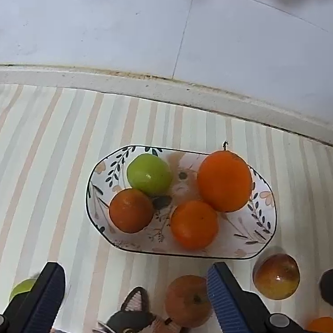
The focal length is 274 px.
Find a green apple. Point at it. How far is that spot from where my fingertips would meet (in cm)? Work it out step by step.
Where the fingertips would meet: pixel (133, 265), depth: about 13.1 cm
Green apple: pixel (148, 174), depth: about 34.4 cm
Forward = object depth - fingertip depth = 34.4 - 13.1 = 21.3 cm
Right of the fingertips: about 1.8 cm
Down from the fingertips: about -5.9 cm
Total distance = sqrt(forward^2 + right^2 + down^2) = sqrt(21.3^2 + 1.8^2 + (-5.9)^2) = 22.2 cm
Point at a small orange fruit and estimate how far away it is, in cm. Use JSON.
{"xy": [323, 325], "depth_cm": 28.6}
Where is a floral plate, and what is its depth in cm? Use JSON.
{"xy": [259, 224], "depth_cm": 37.2}
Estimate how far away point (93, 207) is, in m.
0.35
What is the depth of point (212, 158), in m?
0.34
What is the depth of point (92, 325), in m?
0.31
